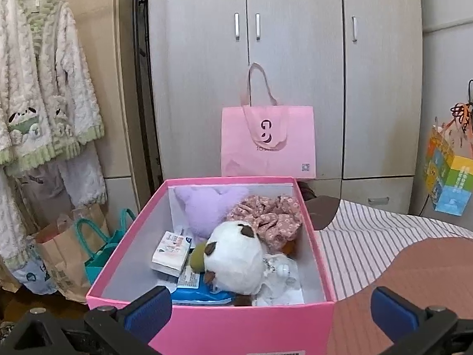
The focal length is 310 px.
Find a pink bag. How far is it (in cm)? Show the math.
Position in the image: (265, 140)
Edges: (222, 119), (313, 121)
Apparent span = √((313 − 222)² + (121 − 119)²) = 91 px
Actual span ≈ 30.7 cm
Depth = focal length × actual span / apparent span = 310 × 30.7 / 91 = 104.6 cm
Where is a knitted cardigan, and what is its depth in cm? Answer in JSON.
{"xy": [34, 104], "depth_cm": 72.4}
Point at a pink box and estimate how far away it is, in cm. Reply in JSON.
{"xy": [207, 340], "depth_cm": 23.2}
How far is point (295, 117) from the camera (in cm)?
100.8
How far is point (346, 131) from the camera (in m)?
1.135
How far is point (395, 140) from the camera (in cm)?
116.8
